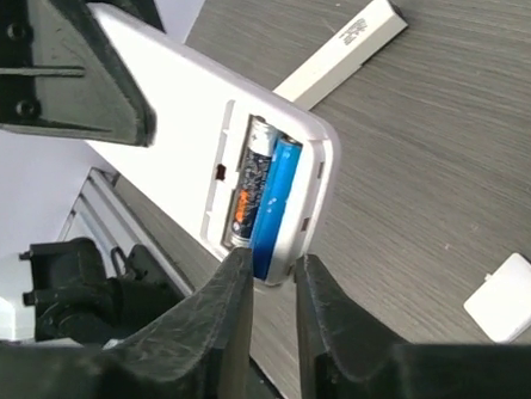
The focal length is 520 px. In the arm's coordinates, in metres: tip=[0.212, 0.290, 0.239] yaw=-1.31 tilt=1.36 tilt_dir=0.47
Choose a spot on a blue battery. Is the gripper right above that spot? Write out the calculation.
Blue battery: at (289, 147)
Where the gripper would land: (272, 260)
Gap right in the picture ≈ 0.021 m
Gap up in the picture ≈ 0.022 m
Picture right, in the arm's axes = (cos(yaw), sin(yaw)) = (cos(-1.31), sin(-1.31)) = (0.258, -0.966)
Picture up, in the arm's axes = (-sin(yaw), cos(yaw)) = (0.966, 0.258)
Move = gap right × picture right + gap up × picture up = 0.021 × (0.258, -0.966) + 0.022 × (0.966, 0.258) = (0.027, -0.015) m
Goal = tip + move = (0.212, 0.290) + (0.027, -0.015) = (0.239, 0.275) m
Length of the move = √(0.027² + (-0.015)²) = 0.031 m
Lined up (within 0.02 m)? 0.031 ≥ 0.02, so no
